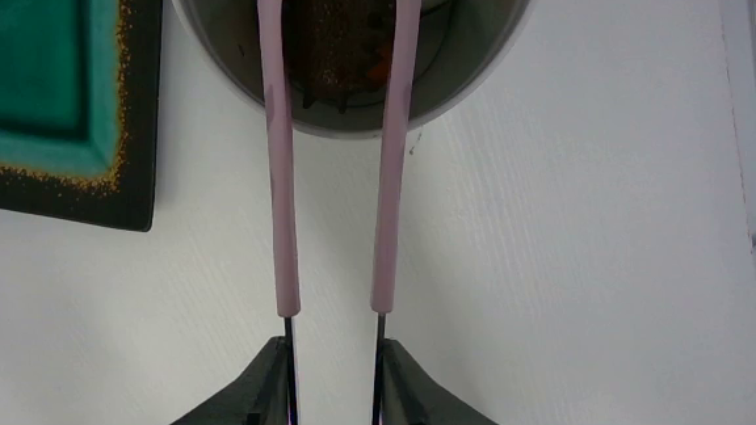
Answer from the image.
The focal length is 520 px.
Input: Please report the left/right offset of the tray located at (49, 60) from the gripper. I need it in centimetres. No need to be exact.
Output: Left: 16cm.
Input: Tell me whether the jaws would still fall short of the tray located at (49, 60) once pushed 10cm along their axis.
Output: Yes.
